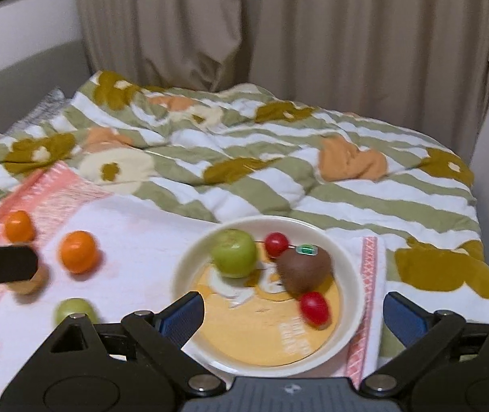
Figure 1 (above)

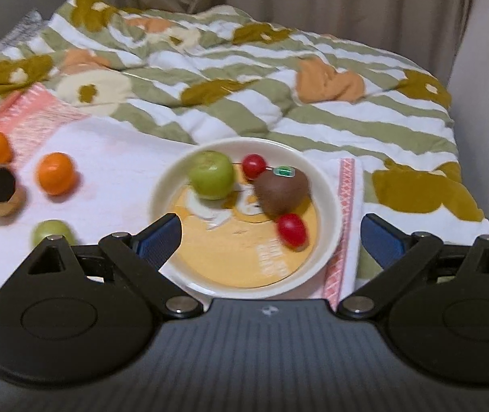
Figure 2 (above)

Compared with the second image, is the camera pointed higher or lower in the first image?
Higher.
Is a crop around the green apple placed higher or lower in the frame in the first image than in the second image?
Lower.
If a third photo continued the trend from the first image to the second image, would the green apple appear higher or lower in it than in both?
Higher.
